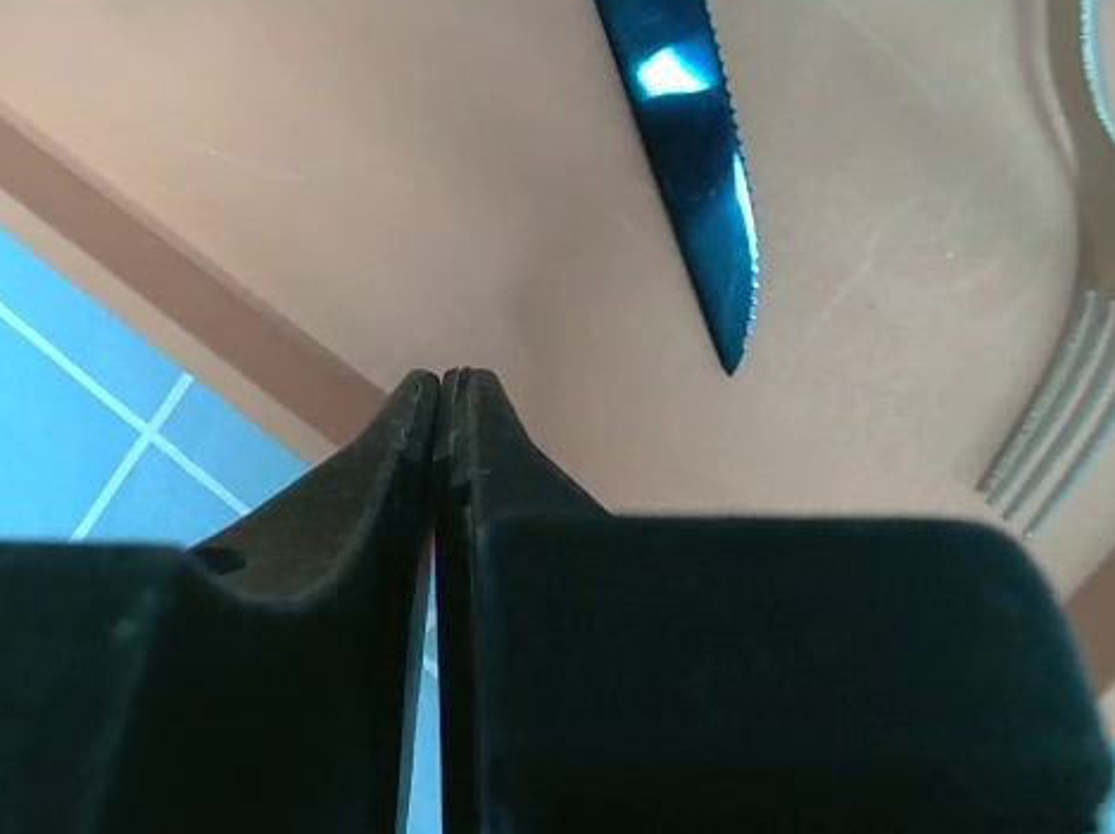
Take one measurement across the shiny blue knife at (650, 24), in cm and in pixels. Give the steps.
Actual size ≈ 1.9 cm
Endpoints: (607, 39), (704, 6)
Size in the image = sqrt((704 - 607)^2 + (39 - 6)^2) = 102 px
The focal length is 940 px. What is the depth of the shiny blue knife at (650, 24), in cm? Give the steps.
Distance = focal length * actual size / size in the image = 940 * 1.9 / 102 = 17.5 cm
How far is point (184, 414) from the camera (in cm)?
22.6
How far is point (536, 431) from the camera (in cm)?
19.5
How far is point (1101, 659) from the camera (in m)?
0.165
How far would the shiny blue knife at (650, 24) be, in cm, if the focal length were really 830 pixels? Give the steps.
Distance = focal length * actual size / size in the image = 830 * 1.9 / 102 = 15.5 cm
